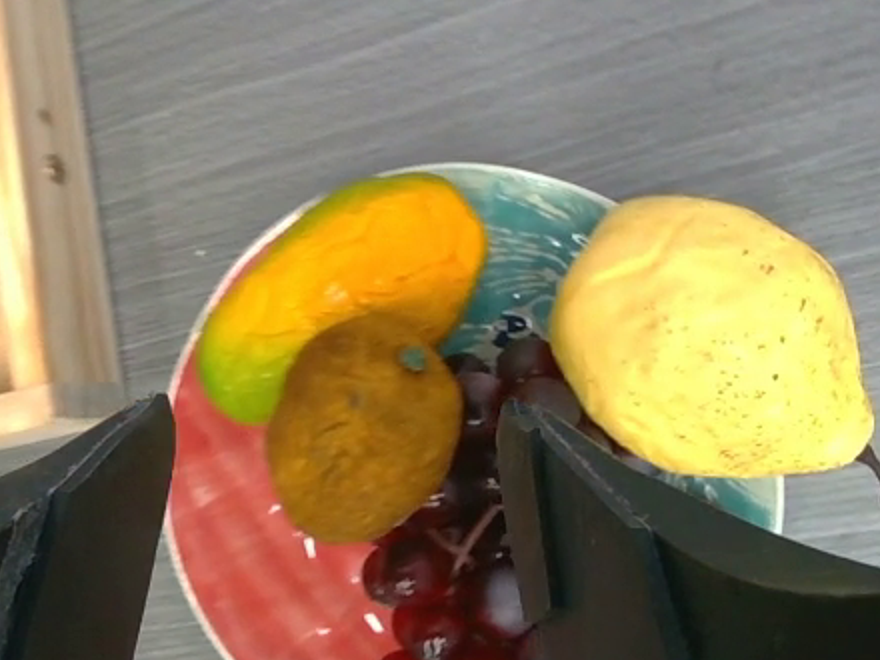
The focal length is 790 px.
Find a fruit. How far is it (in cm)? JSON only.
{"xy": [391, 245], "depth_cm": 23.2}
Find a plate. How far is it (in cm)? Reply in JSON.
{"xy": [283, 609], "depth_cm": 29.2}
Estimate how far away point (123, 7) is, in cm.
35.1
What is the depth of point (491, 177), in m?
0.272
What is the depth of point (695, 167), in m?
0.279
